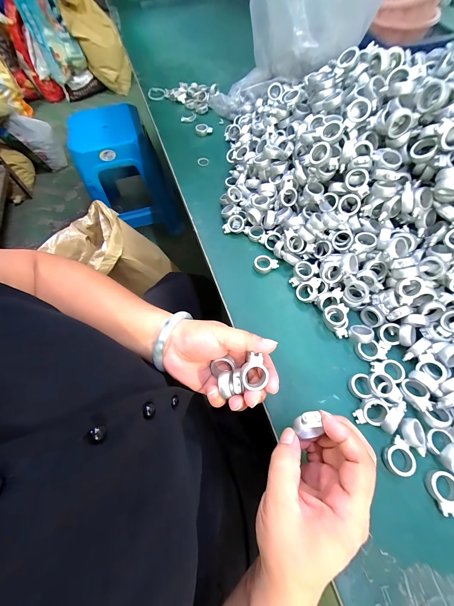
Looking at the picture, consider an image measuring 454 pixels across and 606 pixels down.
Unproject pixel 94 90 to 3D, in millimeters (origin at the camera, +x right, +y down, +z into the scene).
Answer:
(-1043, -1670, 1889)

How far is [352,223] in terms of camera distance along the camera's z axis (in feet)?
1.038

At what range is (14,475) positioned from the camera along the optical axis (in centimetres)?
11.5

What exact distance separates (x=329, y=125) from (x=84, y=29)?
7.731 ft

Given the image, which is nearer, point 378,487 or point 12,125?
point 378,487

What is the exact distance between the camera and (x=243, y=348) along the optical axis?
227 millimetres

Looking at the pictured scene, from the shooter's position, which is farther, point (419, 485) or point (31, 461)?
point (419, 485)

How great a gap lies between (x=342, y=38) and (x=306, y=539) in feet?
2.259

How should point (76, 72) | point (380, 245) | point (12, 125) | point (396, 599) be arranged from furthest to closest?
point (76, 72) → point (12, 125) → point (380, 245) → point (396, 599)

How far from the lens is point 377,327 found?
0.964ft

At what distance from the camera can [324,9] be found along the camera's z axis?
15.35 inches

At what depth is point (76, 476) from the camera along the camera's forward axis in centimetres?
13.1

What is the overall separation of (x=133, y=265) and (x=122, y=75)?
217.6 cm

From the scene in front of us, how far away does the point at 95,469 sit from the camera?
5.44 inches

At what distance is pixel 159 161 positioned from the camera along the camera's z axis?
1217 mm

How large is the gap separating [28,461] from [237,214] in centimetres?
35.1

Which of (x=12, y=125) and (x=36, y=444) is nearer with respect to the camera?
(x=36, y=444)

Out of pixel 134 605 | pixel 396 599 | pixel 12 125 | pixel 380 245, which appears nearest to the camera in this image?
pixel 134 605

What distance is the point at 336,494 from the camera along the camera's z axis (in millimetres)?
167

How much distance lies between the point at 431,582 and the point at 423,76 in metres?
0.506

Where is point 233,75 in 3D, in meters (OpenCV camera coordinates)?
(0.017, -0.580, 0.614)

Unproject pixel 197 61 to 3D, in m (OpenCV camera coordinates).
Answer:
(-0.085, -0.685, 0.683)

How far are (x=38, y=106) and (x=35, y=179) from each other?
81.3 cm
